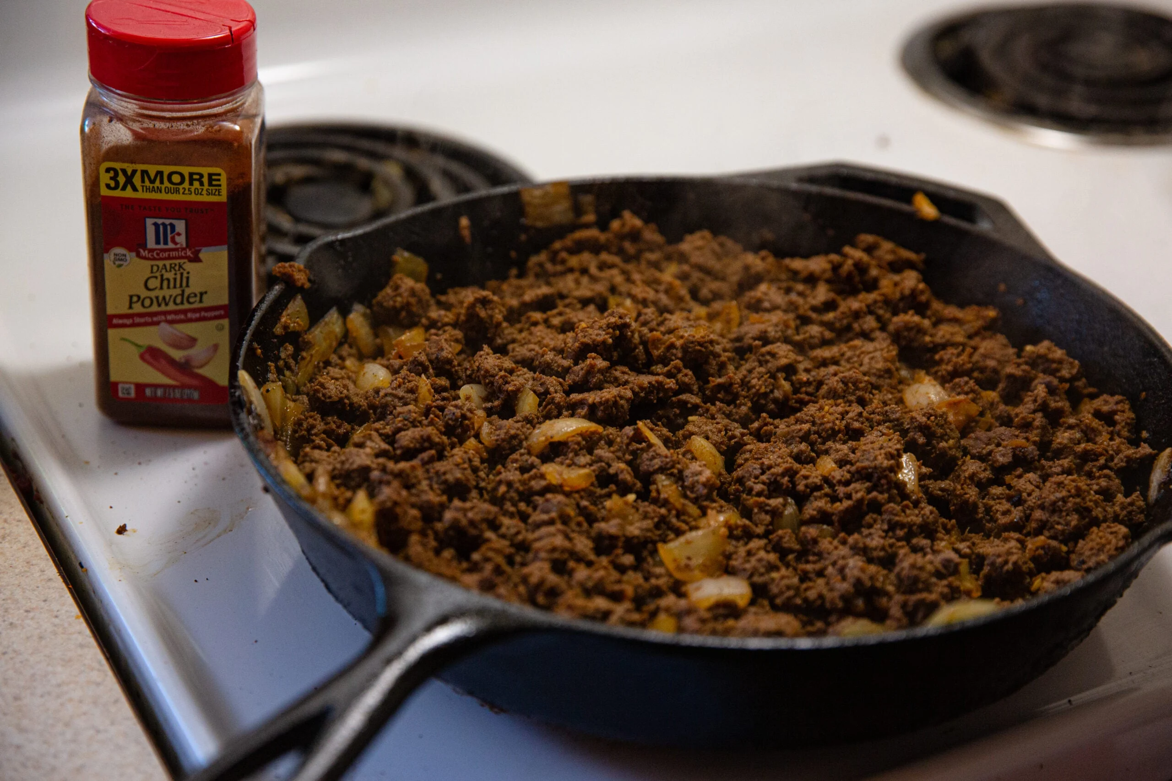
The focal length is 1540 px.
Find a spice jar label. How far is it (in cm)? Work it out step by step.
Position in the image: (165, 282)
Opposite edges: (158, 165), (172, 402)
Size in the image = sqrt((172 - 158)^2 + (402 - 165)^2) = 237 px
Physical size: about 7.4 cm
Depth = focal length * physical size / size in the image = 1540 * 7.4 / 237 = 48.1 cm
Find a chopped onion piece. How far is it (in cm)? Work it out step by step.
Position in the image: (319, 344)
Opposite edges: (296, 384), (337, 309)
Size in the image = sqrt((337 - 296)^2 + (384 - 309)^2) = 85 px
Physical size: about 2.7 cm
Depth = focal length * physical size / size in the image = 1540 * 2.7 / 85 = 48.9 cm
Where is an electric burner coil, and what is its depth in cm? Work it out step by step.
Position in the image: (361, 178)
Opposite edges: (267, 195), (525, 174)
Size in the image = sqrt((525 - 267)^2 + (195 - 174)^2) = 259 px
Physical size: about 10.8 cm
Depth = focal length * physical size / size in the image = 1540 * 10.8 / 259 = 64.2 cm
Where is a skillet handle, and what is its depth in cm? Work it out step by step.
Position in the image: (904, 193)
Opposite edges: (735, 175), (1051, 256)
Size in the image = sqrt((1051 - 735)^2 + (256 - 175)^2) = 326 px
Physical size: about 11.8 cm
Depth = focal length * physical size / size in the image = 1540 * 11.8 / 326 = 55.7 cm
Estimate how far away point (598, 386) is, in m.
0.47
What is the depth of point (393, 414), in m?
0.46
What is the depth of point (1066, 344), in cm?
51.4
